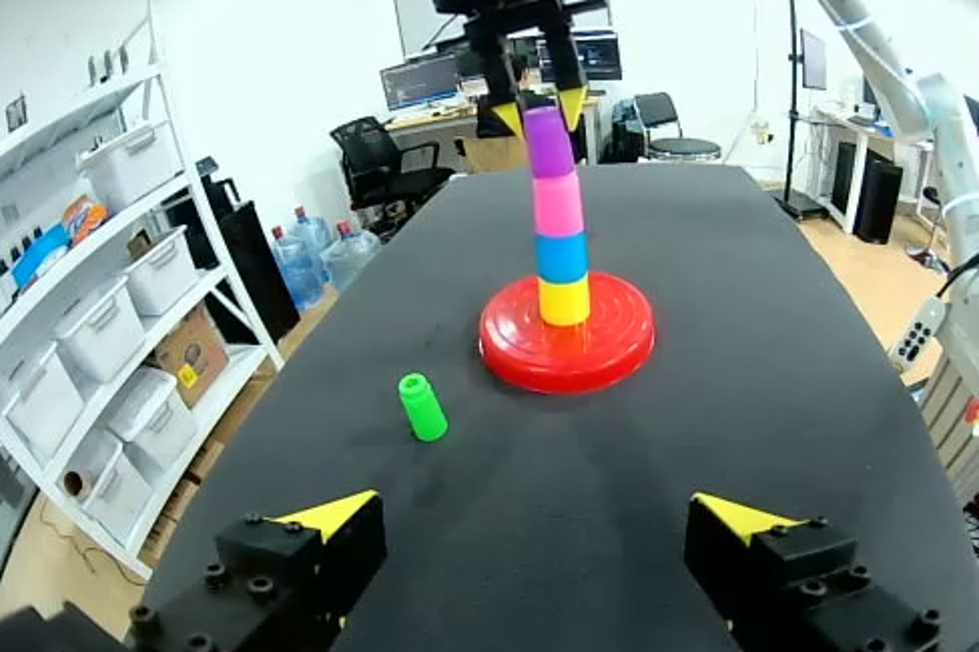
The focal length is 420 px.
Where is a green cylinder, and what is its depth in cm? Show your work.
Position in the image: (418, 396)
Opposite edges: (409, 376), (437, 441)
Size in the image = sqrt((437 - 409)^2 + (441 - 376)^2) = 71 px
Physical size ≈ 5.8 cm
Distance = focal length * physical size / size in the image = 420 * 5.8 / 71 = 34.3 cm
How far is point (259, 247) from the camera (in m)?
1.678
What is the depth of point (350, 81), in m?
2.422
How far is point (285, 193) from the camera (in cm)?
212.0
